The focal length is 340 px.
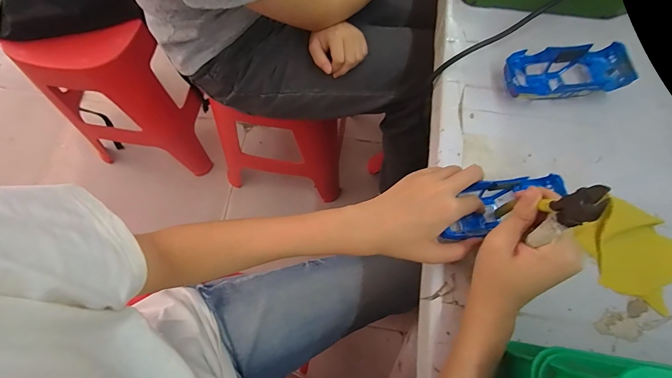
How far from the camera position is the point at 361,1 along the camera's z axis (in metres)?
0.512

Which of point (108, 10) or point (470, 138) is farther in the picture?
point (108, 10)

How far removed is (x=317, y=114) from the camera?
2.039ft

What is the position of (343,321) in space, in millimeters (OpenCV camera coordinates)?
(11, 203, 519)

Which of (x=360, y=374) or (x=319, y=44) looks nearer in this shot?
(x=319, y=44)

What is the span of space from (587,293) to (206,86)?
0.598m

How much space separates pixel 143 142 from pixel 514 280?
39.42 inches

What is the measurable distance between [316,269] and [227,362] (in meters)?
0.175

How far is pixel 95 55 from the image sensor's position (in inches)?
27.11

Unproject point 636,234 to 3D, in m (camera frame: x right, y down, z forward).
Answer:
(0.299, 0.045, 0.336)

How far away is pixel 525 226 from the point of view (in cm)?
26.1

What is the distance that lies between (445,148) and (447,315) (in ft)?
0.571

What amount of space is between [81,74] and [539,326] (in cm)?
90.9

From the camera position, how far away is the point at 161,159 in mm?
1251

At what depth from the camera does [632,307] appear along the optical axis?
0.324 m

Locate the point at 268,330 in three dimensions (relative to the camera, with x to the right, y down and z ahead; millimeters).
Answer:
(-94, 199, 473)

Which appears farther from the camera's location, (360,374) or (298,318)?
(360,374)

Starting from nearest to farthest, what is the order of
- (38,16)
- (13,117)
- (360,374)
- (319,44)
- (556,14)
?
1. (556,14)
2. (319,44)
3. (38,16)
4. (360,374)
5. (13,117)

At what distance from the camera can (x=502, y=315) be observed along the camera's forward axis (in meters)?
0.273

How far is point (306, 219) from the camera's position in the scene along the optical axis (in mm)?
323

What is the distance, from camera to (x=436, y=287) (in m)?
0.330

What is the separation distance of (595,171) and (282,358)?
0.462m

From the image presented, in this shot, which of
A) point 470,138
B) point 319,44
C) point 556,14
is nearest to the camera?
point 470,138
